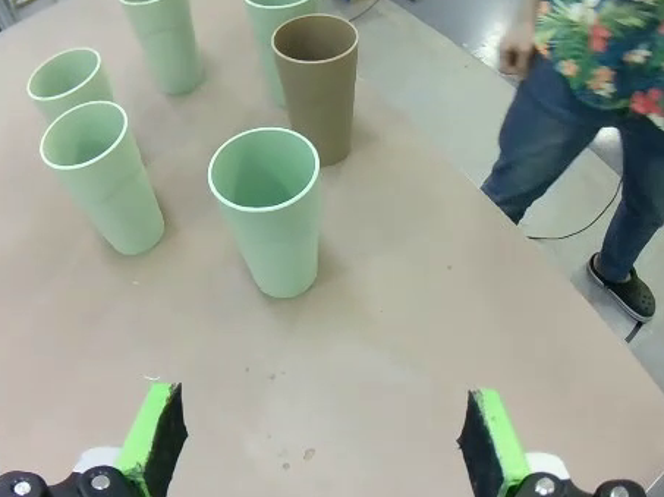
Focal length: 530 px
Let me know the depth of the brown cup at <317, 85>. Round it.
Approximately 50 centimetres.
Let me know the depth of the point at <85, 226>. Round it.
Approximately 58 centimetres.
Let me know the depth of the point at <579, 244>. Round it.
Approximately 163 centimetres.
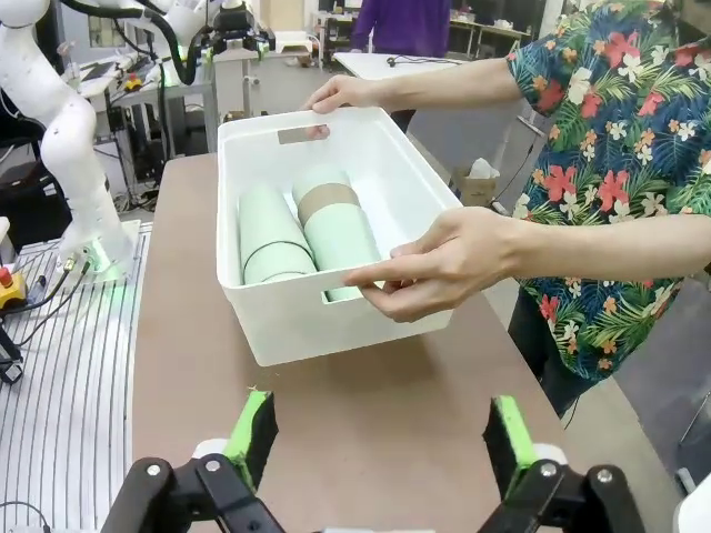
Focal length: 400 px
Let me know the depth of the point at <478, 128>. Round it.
Approximately 306 centimetres.
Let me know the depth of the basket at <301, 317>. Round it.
Approximately 41 centimetres.
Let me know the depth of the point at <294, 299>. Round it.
Approximately 38 centimetres.
